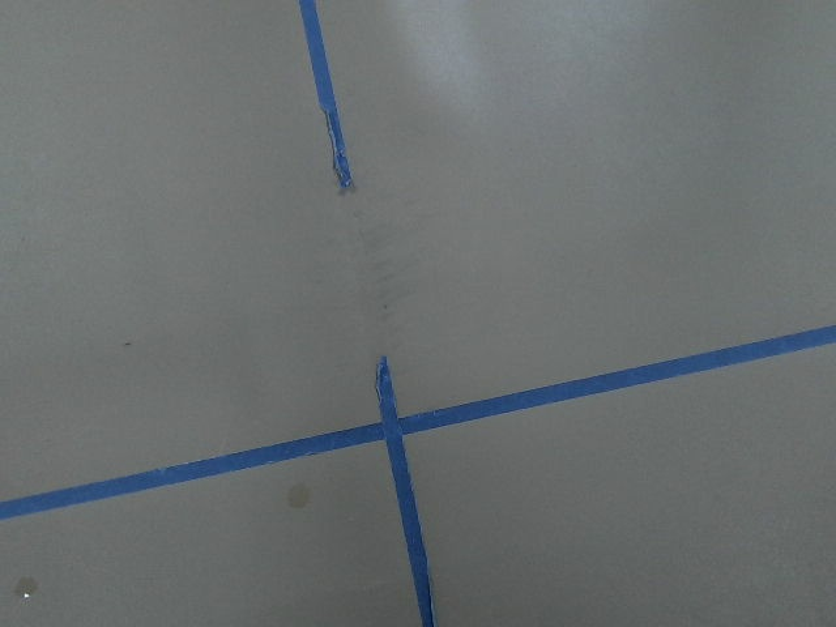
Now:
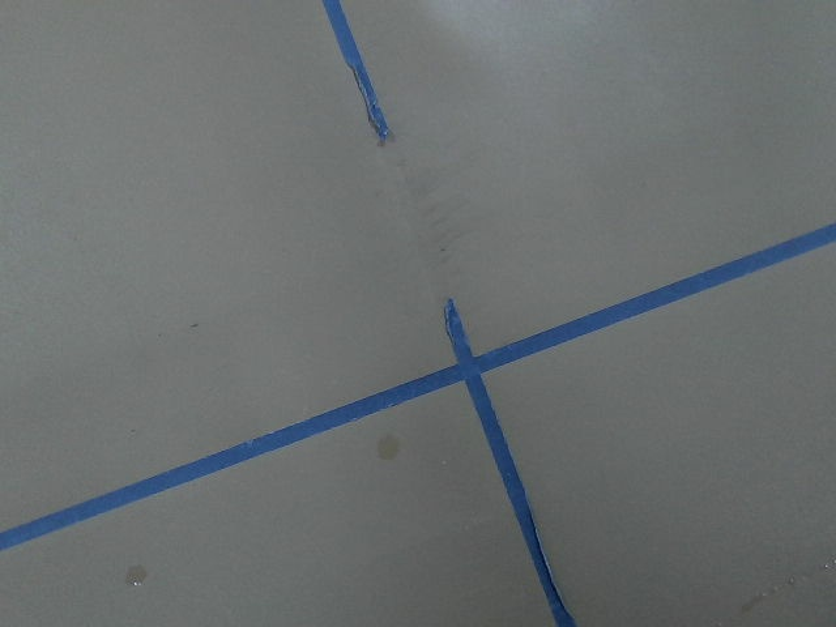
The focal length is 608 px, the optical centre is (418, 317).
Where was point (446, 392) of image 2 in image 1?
[364, 449]
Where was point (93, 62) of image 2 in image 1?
[71, 66]
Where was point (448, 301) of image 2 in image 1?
[382, 358]
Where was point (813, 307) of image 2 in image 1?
[736, 419]
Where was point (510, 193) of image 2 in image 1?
[459, 261]
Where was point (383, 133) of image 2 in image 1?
[345, 183]
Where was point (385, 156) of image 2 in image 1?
[344, 205]
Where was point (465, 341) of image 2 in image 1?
[392, 401]
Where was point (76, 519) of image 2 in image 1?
out of view
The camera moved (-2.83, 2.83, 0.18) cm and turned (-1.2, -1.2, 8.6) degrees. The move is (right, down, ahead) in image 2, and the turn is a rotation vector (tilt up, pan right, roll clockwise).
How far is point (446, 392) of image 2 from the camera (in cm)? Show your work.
Match in image 1: (364, 449)
Lens distortion: small
Corrected for the turn = (364, 449) rotated by (1.2, 1.2, -8.6) degrees = (396, 441)
Parallax in x = 396 - 446 = -50 px
Pixels from centre = 396 - 418 = -22 px
Depth = (focal length × move right - pixels from centre × move ahead) / parallax = (608 × (-2.83) - (-22) × 0.18) / (-50) = (-1720.64 - (-3.96)) / (-50) = -1716.68 / (-50) = 34.3 cm
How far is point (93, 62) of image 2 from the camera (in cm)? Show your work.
Match in image 1: (71, 66)
Lens distortion: small
Corrected for the turn = (71, 66) rotated by (1.2, 1.2, -8.6) degrees = (51, 108)
Parallax in y = 108 - 62 = 46 px
Pixels from centre = 108 - 317 = -209 px
Depth = (focal length × move down - pixels from centre × move ahead) / parallax = (608 × 2.83 - (-209) × 0.18) / 46 = (1720.64 - (-37.62)) / 46 = 1758.26 / 46 = 38.2 cm
